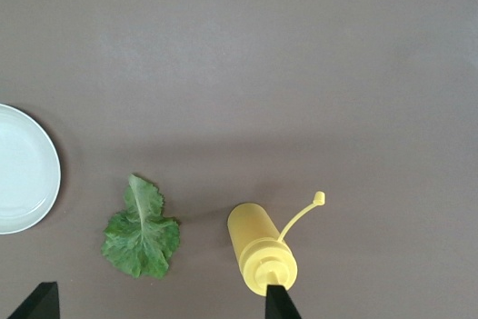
1. Tracing a straight line with your finger from the lettuce leaf toward the yellow squeeze bottle at (x=260, y=254), do you move left or right?
right
2. Panning which way, right or left, would be sensible if you want the lettuce leaf centred in the shot?
left
